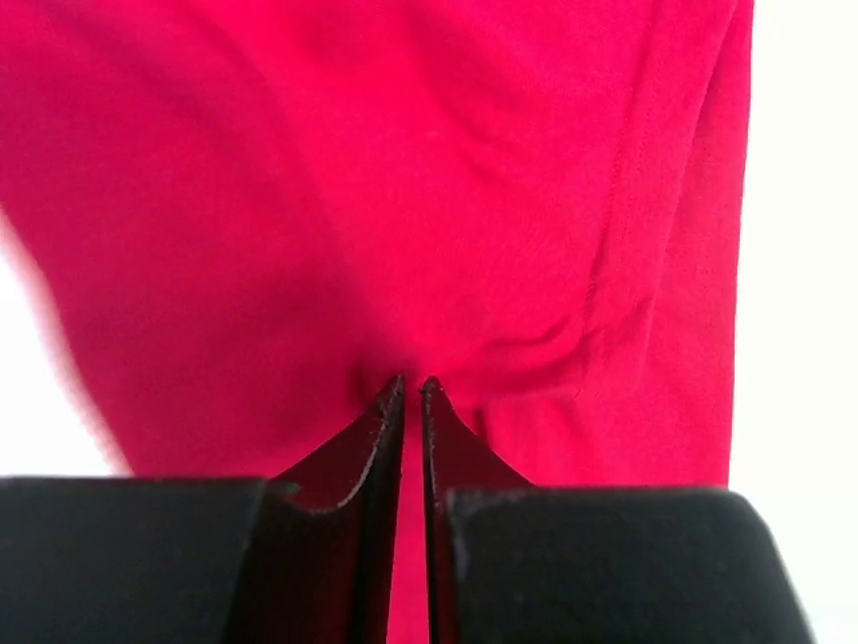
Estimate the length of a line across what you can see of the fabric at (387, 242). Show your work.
True span ~ 20.5 cm
Opposite edges: (23, 242), (736, 242)
Span in the image = 736 - 23 = 713 px
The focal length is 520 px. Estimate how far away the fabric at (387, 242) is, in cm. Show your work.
Distance = focal length * true span / span in the image = 520 * 20.5 / 713 = 15.0 cm
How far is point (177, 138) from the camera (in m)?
0.13
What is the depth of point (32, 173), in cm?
12.0
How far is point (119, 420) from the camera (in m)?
0.14
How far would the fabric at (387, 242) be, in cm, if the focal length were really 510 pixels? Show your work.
Distance = focal length * true span / span in the image = 510 * 20.5 / 713 = 14.7 cm
